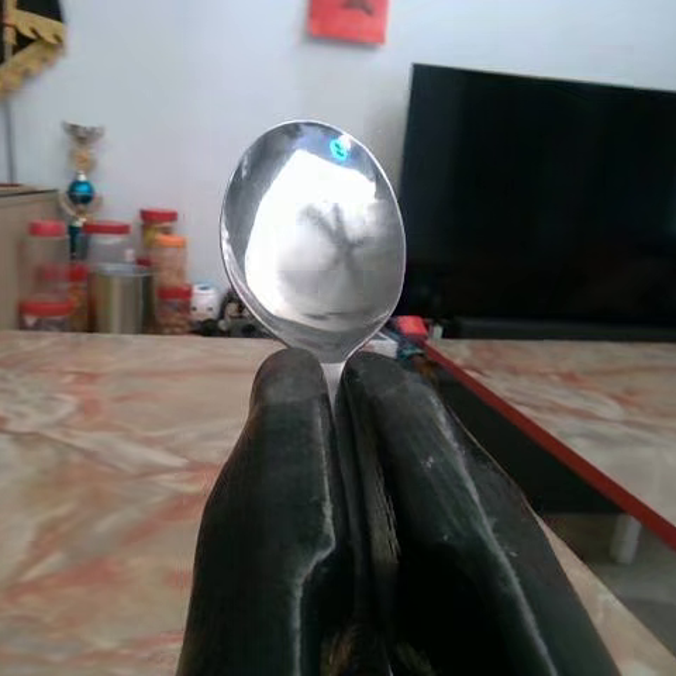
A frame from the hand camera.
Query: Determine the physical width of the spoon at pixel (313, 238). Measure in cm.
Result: 4.7cm
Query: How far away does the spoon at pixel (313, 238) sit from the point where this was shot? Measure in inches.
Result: 4.8in
